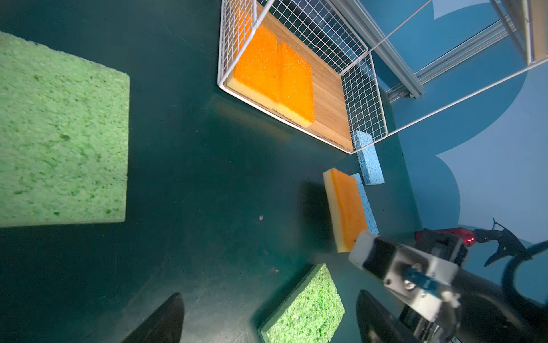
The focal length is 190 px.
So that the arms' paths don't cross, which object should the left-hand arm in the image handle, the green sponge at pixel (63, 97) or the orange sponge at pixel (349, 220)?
The green sponge.
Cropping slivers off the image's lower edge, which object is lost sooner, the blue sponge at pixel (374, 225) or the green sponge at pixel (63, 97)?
The blue sponge.
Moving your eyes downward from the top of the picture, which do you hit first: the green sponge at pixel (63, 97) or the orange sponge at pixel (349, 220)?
The green sponge.
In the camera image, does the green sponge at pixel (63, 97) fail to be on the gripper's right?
Yes.
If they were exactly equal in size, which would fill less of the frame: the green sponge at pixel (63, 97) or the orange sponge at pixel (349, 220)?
The orange sponge.
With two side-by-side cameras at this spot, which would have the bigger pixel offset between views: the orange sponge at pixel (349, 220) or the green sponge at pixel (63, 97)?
The green sponge.
